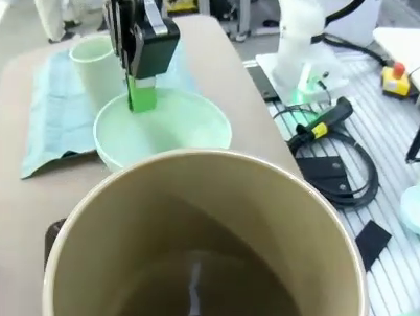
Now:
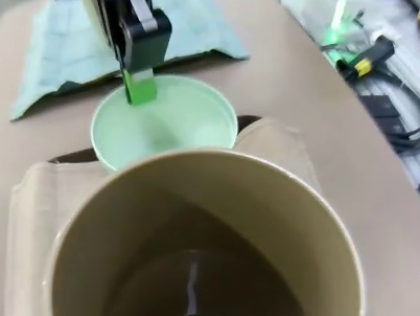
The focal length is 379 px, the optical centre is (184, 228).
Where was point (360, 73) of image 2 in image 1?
[317, 136]
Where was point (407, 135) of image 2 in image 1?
[352, 193]
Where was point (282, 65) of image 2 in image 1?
[244, 141]
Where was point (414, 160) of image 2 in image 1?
[354, 215]
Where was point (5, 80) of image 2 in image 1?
[14, 136]
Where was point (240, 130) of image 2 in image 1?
hidden
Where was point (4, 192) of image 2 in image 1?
[20, 242]
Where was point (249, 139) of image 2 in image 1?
hidden
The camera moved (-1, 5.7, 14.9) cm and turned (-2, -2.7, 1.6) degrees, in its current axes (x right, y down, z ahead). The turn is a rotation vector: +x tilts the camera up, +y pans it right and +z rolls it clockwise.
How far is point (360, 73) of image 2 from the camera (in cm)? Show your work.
Same point in image 1: (317, 136)
Lens distortion: too large to triangulate
Depth ≈ 66.0 cm
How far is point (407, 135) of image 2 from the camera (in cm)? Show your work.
Same point in image 1: (352, 193)
Lens distortion: too large to triangulate
Depth ≈ 58.8 cm
